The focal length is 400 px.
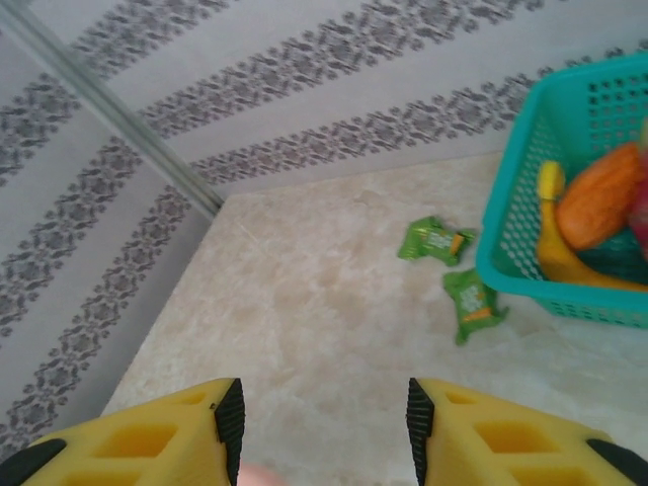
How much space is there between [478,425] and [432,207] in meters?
0.485

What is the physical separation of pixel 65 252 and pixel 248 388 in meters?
0.404

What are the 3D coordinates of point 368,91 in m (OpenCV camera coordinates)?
(0.058, -0.205, 0.523)

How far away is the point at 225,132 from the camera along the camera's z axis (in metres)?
0.689

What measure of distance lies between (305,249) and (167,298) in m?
0.354

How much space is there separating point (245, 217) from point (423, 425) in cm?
71.8

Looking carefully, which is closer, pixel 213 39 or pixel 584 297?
pixel 584 297

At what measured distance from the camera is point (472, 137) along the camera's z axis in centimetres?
52.4

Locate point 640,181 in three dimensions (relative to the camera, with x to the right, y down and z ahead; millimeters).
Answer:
(272, -56, 339)

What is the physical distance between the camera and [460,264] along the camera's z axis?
1.490 ft

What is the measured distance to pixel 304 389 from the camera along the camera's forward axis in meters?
0.466

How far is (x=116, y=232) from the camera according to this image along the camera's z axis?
727 mm

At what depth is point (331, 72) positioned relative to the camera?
1.695 ft

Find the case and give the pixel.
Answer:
(245,476)

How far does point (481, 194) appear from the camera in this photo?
1.637 ft

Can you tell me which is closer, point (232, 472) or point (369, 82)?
point (232, 472)

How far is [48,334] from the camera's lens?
24.98 inches

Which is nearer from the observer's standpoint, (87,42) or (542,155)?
(542,155)
